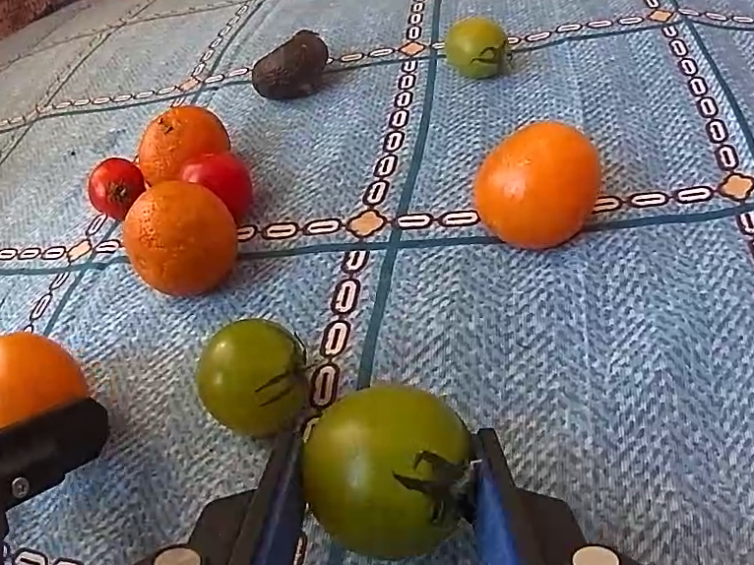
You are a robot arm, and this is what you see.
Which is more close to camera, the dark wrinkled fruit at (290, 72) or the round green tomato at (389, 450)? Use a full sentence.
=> Of the dark wrinkled fruit at (290, 72) and the round green tomato at (389, 450), the one in front from the camera's view is the round green tomato.
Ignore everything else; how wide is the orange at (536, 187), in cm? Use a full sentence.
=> The width of the orange at (536, 187) is 3.4cm.
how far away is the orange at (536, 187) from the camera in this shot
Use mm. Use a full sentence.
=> The orange at (536, 187) lies at roughly 163mm from the camera.
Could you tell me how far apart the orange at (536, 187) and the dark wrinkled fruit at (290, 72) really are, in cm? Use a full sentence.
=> The distance from the orange at (536, 187) to the dark wrinkled fruit at (290, 72) is 14.6cm.
